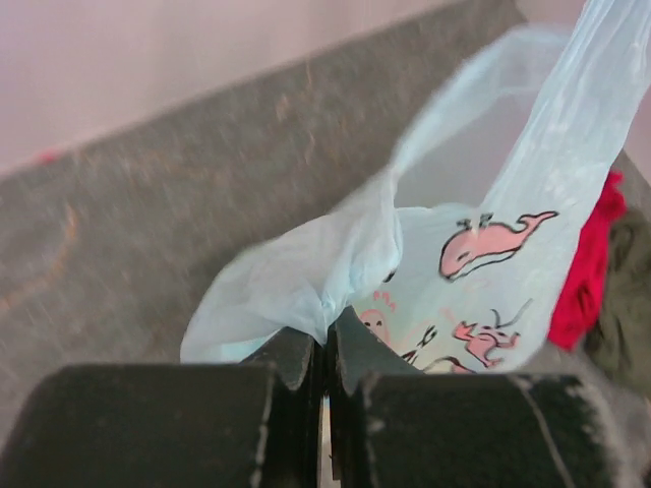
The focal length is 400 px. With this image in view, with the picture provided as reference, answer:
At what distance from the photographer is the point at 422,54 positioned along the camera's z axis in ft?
1.971

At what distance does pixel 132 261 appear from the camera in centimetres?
40.9

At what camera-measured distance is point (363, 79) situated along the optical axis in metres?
0.556

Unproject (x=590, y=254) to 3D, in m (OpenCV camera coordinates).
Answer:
(0.353, 0.012, 0.538)

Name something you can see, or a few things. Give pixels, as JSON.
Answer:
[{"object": "plastic bag", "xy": [305, 275]}]

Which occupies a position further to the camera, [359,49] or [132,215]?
[359,49]

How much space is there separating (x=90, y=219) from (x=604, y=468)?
0.467m

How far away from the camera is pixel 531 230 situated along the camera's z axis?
0.577 feet

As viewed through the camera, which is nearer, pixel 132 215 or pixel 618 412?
pixel 132 215

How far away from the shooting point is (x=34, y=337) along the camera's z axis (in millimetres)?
367

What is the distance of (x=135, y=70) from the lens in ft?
1.253

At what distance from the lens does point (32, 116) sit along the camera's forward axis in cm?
35.7

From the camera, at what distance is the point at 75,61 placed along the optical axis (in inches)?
13.18

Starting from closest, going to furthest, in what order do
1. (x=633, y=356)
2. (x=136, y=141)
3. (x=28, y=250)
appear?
1. (x=28, y=250)
2. (x=136, y=141)
3. (x=633, y=356)

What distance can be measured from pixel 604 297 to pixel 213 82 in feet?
1.900

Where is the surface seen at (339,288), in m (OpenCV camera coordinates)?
(0.002, 0.012, 0.113)

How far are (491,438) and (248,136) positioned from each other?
1.605 feet

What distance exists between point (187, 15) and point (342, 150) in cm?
23.0
